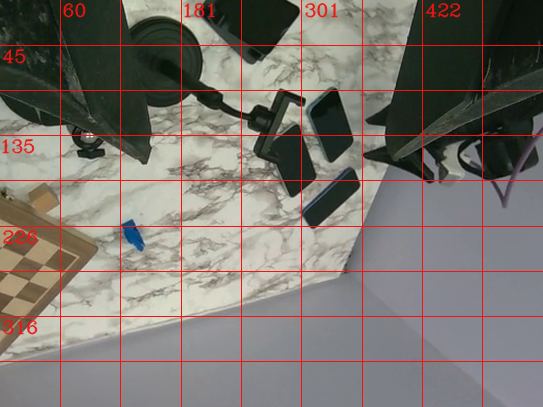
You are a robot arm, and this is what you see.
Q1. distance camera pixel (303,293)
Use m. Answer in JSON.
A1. {"value_m": 1.005}

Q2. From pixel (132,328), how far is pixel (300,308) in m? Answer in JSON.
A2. {"value_m": 0.386}

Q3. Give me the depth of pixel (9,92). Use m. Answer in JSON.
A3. {"value_m": 0.083}

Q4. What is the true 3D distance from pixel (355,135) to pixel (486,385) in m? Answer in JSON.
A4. {"value_m": 0.595}

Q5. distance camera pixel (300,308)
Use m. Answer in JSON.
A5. {"value_m": 0.954}

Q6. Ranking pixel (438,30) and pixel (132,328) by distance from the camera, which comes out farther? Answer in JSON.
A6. {"value": "pixel (132,328)"}

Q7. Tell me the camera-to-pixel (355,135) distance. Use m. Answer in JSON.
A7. {"value_m": 0.827}

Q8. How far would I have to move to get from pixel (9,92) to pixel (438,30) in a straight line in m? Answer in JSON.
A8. {"value_m": 0.105}

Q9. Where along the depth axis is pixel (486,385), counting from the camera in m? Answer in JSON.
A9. {"value_m": 0.876}

